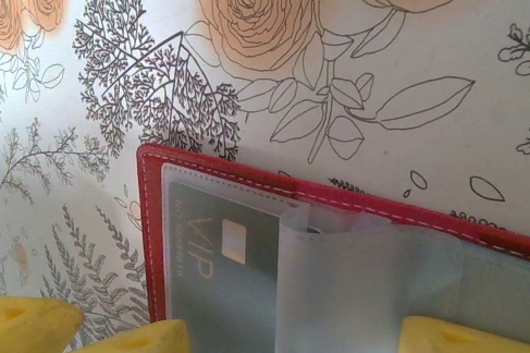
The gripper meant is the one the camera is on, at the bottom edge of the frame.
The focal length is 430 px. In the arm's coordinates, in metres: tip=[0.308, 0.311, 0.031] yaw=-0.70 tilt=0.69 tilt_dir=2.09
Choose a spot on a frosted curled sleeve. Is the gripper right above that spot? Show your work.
Frosted curled sleeve: pixel (337, 328)
Spot straight below the gripper: (312, 325)
Gap right in the picture ~ 0.005 m
Gap up in the picture ~ 0.000 m
Picture right, in the arm's axes = (cos(yaw), sin(yaw)) = (cos(-0.70), sin(-0.70)) = (0.765, -0.644)
Picture up, in the arm's axes = (-sin(yaw), cos(yaw)) = (0.644, 0.765)
Move = gap right * picture right + gap up * picture up = 0.005 * (0.765, -0.644) + 0.000 * (0.644, 0.765) = (0.004, -0.003) m
Goal = tip + move = (0.308, 0.311) + (0.004, -0.003) = (0.312, 0.308) m
Length of the move = sqrt(0.004**2 + (-0.003)**2) = 0.005 m
Lined up (within 0.02 m)? 0.005 < 0.02, so yes
